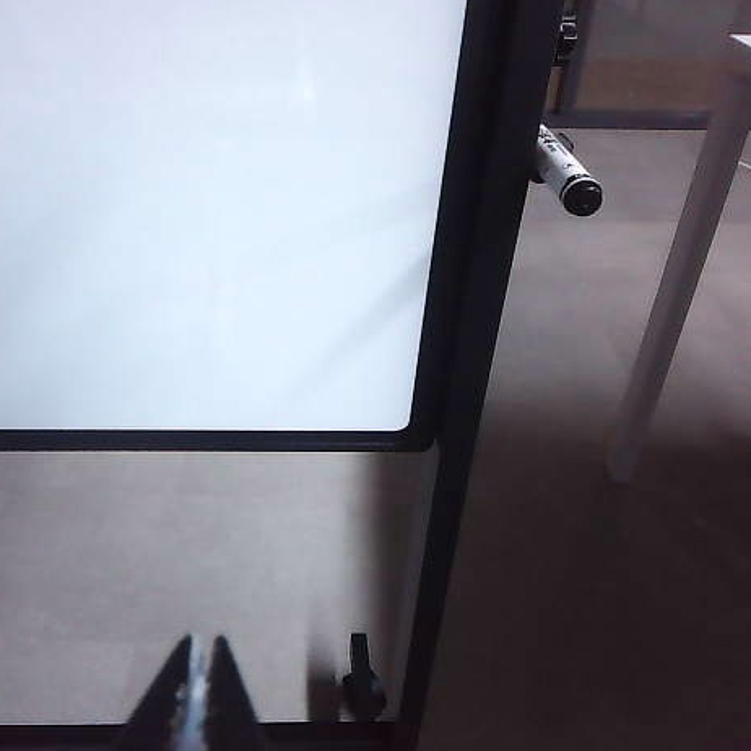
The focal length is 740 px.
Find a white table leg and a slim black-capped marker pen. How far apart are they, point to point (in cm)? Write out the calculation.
White table leg: pixel (688, 264), depth ≈ 116.8 cm
Slim black-capped marker pen: pixel (566, 176), depth ≈ 31.8 cm
Gap in the image plane ≈ 53.0 cm
Depth gap = 116.8 − 31.8 = 85.0 cm
Straight-line distance = √(gap in the image plane² + depth gap²) = √(53.0² + 85.0²) = 100.2 cm
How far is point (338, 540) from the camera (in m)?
1.294
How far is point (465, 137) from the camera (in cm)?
34.6
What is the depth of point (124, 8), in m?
0.318
